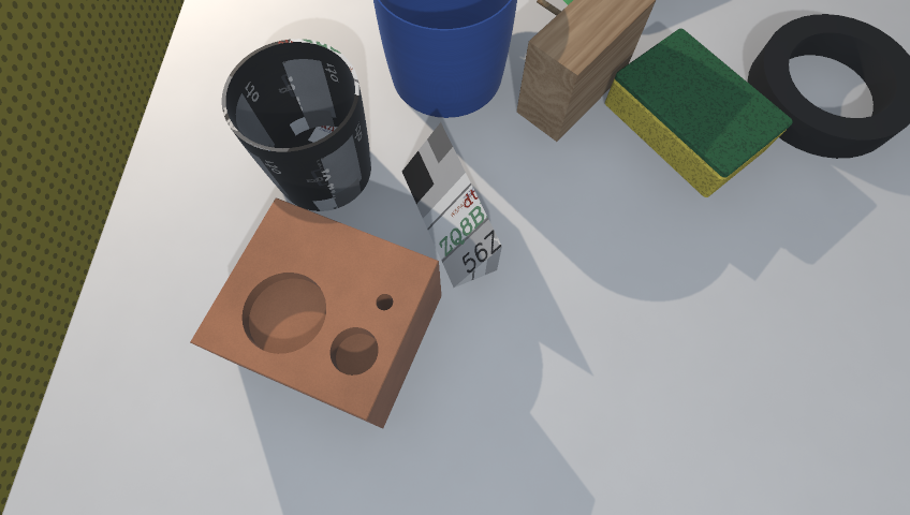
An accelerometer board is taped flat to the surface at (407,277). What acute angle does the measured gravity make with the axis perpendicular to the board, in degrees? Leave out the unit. 0
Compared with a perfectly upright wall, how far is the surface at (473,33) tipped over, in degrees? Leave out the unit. 0
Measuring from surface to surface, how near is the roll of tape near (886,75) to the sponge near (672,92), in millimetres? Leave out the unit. 14
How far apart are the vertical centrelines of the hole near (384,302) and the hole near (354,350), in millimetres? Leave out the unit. 30
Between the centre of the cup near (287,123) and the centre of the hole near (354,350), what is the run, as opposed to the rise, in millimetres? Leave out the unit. 152
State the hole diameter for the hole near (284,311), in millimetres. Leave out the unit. 44
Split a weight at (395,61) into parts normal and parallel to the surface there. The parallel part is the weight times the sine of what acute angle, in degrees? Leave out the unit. 87
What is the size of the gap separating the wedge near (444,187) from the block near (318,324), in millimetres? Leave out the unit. 10
